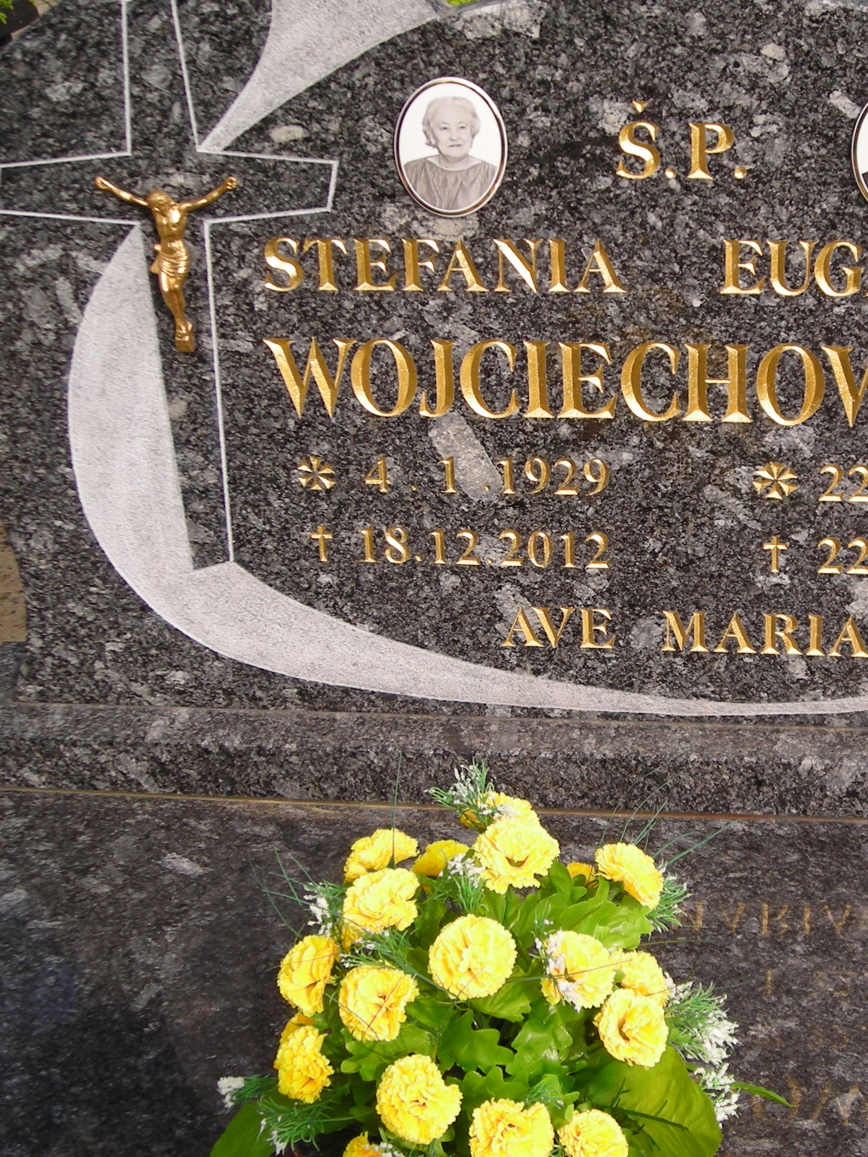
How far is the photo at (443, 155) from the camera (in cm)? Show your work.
Opposite edges: (450, 77), (450, 216)
Actual size ≈ 9.7 cm
Size in the image = 216 - 77 = 139 px
Focal length ≈ 1860 px
Distance = focal length · actual size / size in the image = 1860 · 9.7 / 139 = 129.8 cm
